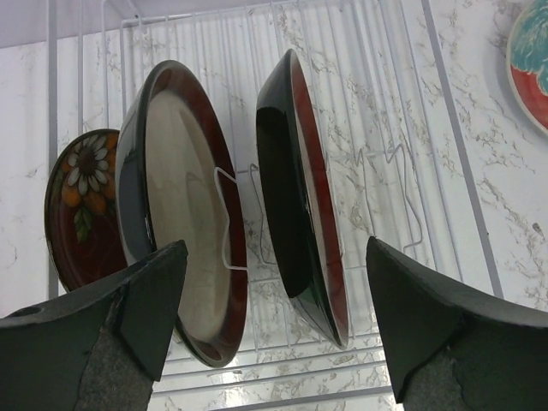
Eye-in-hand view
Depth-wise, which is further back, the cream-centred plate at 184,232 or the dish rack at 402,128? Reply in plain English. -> Of the pair the cream-centred plate at 184,232 and the dish rack at 402,128, the one farther out is the dish rack.
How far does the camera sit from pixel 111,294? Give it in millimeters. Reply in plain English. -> Pixel 111,294 lies at roughly 87 mm from the camera.
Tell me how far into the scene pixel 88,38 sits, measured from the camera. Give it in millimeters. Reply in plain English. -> Measured from the camera, pixel 88,38 is 390 mm away.
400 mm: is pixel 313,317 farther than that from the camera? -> No.
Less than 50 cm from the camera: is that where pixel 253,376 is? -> Yes.
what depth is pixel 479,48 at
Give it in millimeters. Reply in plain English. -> Pixel 479,48 lies at roughly 386 mm from the camera.
